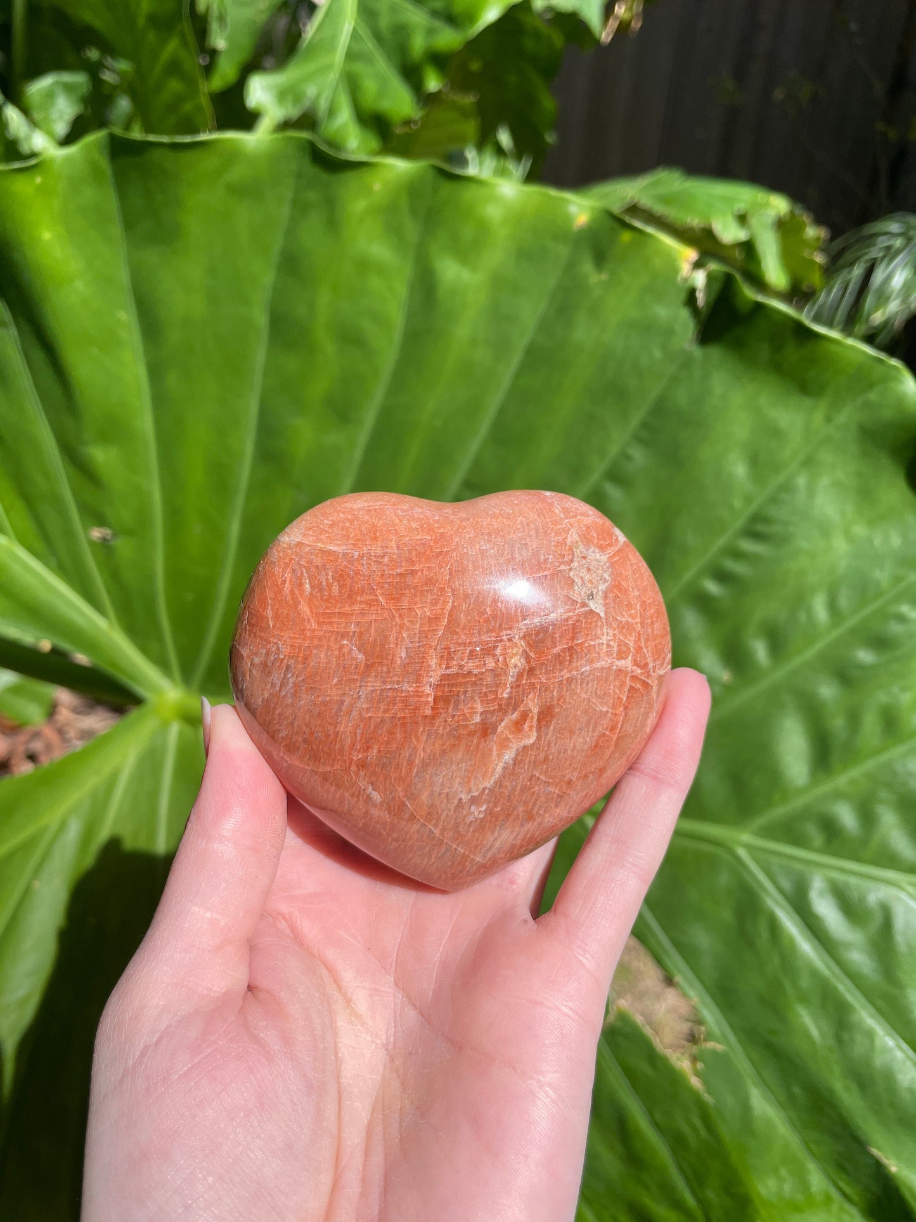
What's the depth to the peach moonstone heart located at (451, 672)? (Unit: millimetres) 205mm
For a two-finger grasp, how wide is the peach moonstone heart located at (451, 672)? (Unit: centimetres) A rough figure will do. 9cm
